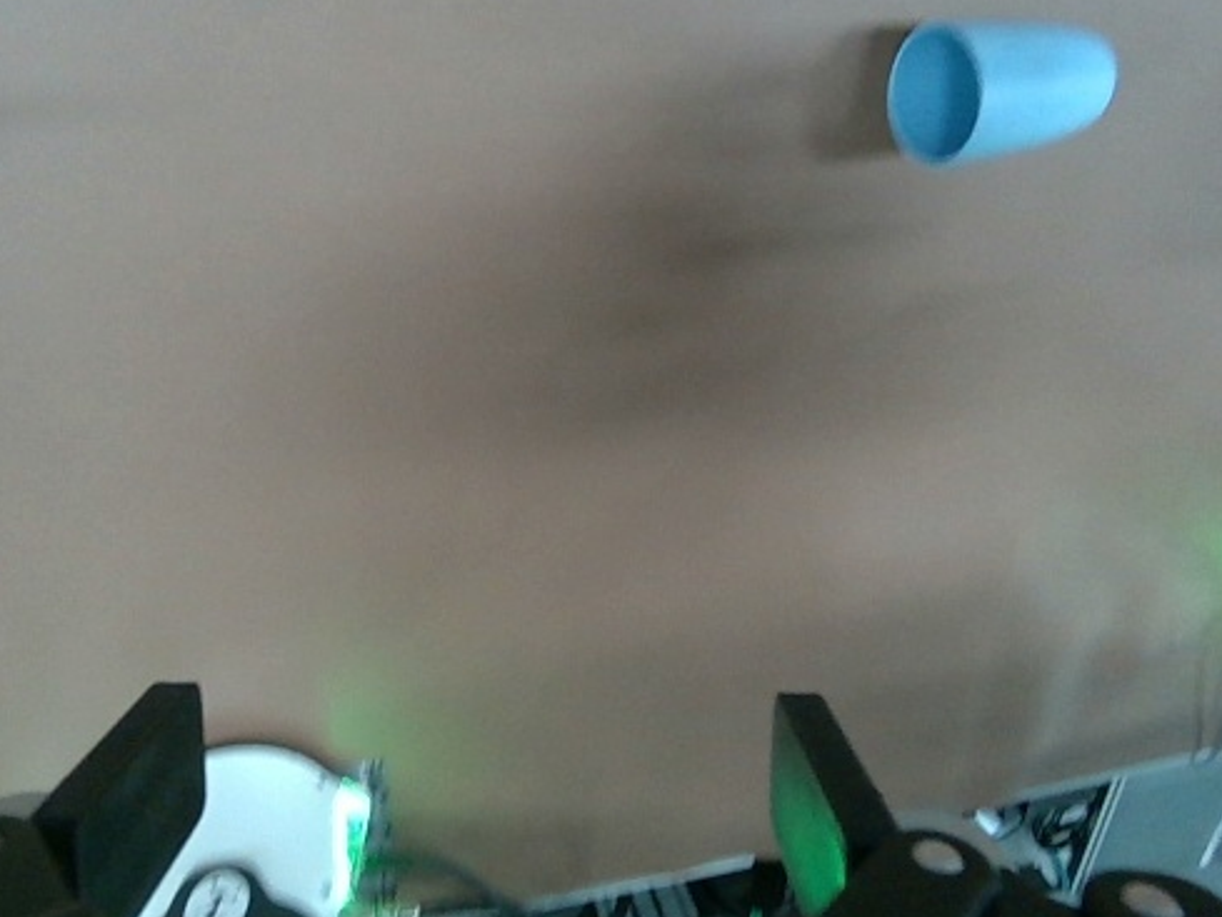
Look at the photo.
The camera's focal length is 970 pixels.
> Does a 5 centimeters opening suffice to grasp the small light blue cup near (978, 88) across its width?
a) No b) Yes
a
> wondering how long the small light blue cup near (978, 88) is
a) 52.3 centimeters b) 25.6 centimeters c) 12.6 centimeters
c
